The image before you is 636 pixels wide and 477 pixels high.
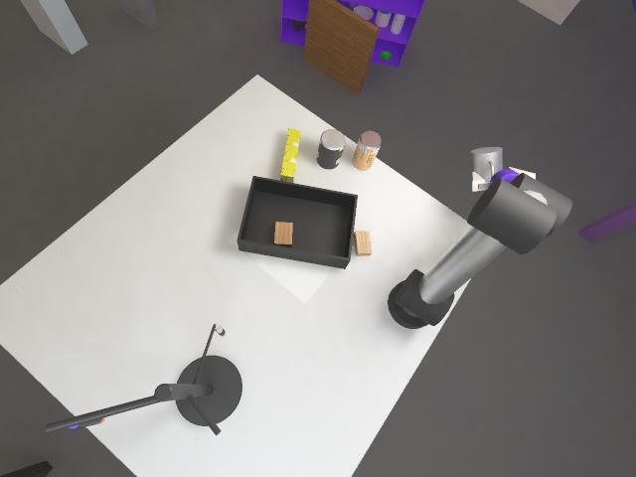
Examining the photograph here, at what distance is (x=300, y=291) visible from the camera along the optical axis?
3.231ft

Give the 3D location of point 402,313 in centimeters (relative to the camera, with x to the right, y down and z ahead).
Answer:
(22.4, 19.8, 95.9)

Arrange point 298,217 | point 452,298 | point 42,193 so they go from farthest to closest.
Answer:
point 42,193
point 298,217
point 452,298

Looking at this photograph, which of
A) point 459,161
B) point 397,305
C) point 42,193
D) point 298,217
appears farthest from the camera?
point 459,161

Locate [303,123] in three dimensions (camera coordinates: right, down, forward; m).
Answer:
(-0.047, -0.377, 1.196)

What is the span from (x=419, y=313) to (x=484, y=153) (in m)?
0.51

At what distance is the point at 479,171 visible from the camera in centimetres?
107.8

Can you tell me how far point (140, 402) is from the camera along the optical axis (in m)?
0.59

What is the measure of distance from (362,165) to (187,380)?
76.2cm

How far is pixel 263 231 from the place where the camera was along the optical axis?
3.398ft

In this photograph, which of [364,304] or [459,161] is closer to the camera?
[364,304]

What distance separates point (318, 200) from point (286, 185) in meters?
0.11

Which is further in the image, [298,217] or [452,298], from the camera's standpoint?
[298,217]

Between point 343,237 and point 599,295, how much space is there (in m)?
1.81

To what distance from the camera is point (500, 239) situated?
66.5 centimetres

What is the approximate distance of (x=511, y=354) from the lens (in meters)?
1.84

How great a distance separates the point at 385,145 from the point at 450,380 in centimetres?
136.7

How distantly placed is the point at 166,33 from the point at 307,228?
2.10 m

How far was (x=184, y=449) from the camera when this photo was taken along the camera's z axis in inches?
32.28

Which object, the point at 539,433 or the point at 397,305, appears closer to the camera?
the point at 397,305

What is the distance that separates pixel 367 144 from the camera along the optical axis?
3.423 ft

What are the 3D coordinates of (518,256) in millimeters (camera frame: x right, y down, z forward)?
(1134, 104, 2059)

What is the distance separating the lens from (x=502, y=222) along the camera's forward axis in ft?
2.08
